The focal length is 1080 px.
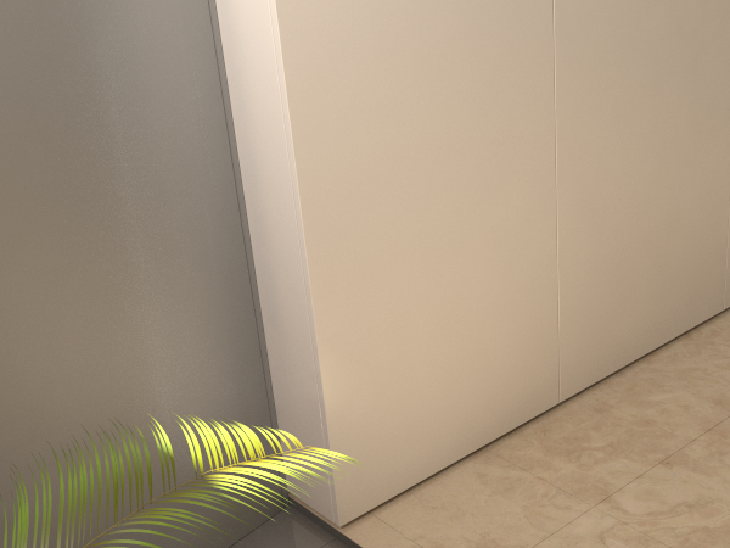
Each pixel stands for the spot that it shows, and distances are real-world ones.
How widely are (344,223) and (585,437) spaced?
1.00 metres

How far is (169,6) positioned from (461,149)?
0.75m

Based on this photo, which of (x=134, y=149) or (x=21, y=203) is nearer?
(x=21, y=203)

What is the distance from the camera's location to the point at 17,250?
2067 mm

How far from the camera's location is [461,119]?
253cm

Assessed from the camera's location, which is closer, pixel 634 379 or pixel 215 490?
pixel 215 490

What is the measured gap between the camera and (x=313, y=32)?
2208mm

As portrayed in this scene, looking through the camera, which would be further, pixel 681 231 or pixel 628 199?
pixel 681 231

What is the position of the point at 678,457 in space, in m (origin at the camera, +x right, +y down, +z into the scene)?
(0.82, 0.48, 2.79)

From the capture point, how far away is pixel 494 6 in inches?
98.6

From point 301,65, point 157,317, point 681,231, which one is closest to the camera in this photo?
point 301,65

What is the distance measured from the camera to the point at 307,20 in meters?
2.19

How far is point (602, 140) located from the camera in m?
2.88

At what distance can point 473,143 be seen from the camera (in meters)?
2.58

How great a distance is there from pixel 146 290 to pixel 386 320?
569mm

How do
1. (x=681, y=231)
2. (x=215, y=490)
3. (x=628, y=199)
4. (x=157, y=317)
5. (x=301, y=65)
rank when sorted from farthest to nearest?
(x=681, y=231) → (x=628, y=199) → (x=215, y=490) → (x=157, y=317) → (x=301, y=65)

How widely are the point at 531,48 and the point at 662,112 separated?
1.95 feet

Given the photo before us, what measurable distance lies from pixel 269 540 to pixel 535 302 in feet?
3.06

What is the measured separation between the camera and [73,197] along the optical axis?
214 centimetres

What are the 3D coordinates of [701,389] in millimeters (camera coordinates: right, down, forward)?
(979, 334, 3090)

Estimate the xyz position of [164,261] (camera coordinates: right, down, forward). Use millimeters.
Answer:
(-429, -27, 2340)

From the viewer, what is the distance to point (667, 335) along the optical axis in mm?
3330

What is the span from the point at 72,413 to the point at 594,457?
1.36 meters
